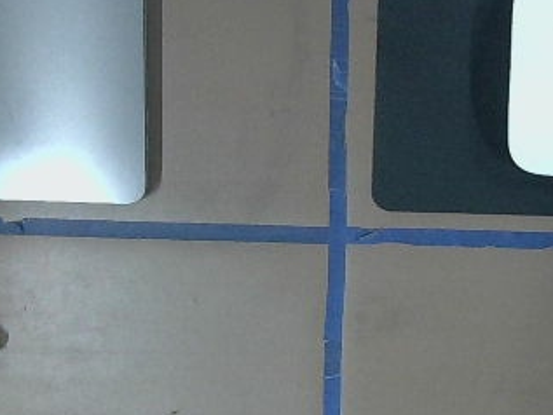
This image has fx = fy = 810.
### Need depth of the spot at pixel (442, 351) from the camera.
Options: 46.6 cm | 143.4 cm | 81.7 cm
46.6 cm

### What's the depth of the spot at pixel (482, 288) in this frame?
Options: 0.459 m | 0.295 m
0.459 m

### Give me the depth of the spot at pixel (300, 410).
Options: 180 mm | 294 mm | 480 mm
480 mm

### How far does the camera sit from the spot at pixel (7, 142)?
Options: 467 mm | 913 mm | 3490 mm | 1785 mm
467 mm

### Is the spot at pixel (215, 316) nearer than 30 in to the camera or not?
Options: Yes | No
Yes

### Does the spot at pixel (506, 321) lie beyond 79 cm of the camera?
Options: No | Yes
No

